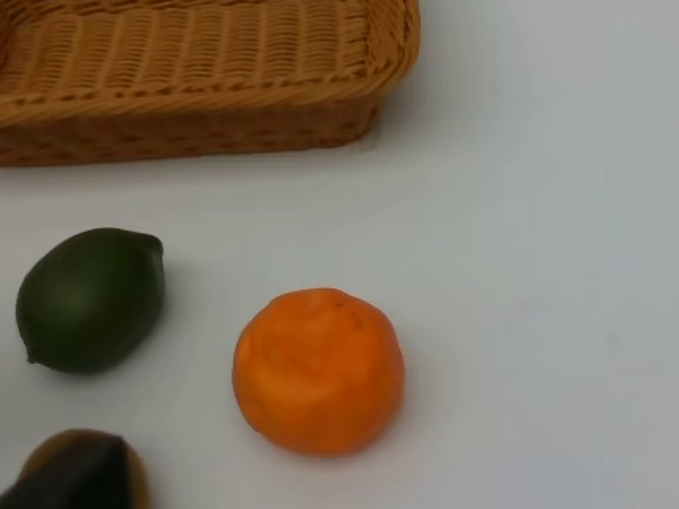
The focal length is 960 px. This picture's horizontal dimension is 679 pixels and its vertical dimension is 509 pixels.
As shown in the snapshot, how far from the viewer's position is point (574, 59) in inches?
23.46

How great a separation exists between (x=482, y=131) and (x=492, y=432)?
0.668 feet

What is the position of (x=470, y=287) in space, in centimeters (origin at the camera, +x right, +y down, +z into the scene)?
(6.6, 1.7, 48.1)

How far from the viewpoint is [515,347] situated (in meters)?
0.454

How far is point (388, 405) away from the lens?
399 millimetres

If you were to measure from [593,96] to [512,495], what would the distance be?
0.884ft

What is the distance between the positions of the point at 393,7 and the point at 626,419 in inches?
11.15

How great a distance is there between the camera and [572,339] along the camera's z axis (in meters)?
0.453

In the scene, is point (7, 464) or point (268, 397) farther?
point (7, 464)

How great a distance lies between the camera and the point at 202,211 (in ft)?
1.767

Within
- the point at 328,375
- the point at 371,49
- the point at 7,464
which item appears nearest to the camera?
the point at 328,375

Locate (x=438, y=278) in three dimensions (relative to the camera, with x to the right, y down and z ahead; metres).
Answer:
(0.051, 0.012, 0.487)

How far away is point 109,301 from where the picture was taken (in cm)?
44.2

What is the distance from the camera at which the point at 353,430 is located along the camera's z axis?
0.391m

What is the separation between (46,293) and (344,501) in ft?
0.524

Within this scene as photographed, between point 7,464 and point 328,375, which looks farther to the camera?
point 7,464

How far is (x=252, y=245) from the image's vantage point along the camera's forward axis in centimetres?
51.8

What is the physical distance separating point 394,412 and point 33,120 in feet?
0.816

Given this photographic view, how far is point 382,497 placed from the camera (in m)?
0.411

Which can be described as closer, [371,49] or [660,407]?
[660,407]

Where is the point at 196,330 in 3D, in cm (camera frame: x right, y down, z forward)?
(-7.1, 3.7, 48.3)

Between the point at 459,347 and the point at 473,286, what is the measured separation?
1.53 inches

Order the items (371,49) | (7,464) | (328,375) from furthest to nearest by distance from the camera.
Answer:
(371,49)
(7,464)
(328,375)
